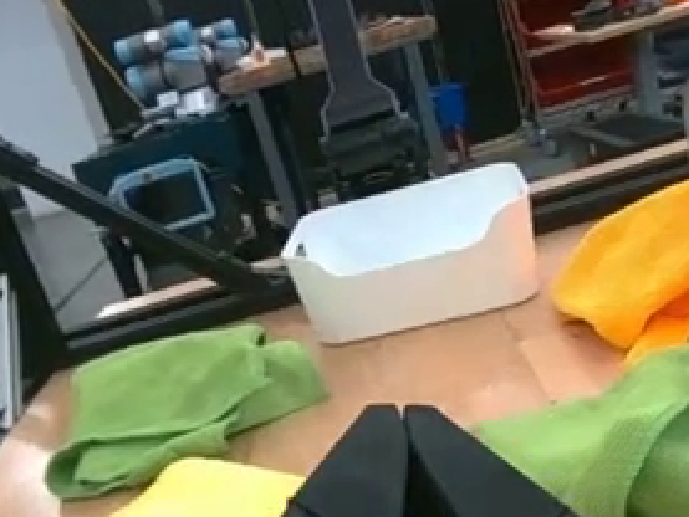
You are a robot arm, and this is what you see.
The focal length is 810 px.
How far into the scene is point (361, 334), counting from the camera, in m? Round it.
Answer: about 0.62 m
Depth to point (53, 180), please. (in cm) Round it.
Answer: about 73 cm
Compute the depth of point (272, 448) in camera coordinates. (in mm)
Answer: about 507 mm
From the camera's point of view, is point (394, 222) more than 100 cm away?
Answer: no
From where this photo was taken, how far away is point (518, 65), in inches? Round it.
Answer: about 152 in
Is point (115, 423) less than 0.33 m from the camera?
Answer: no
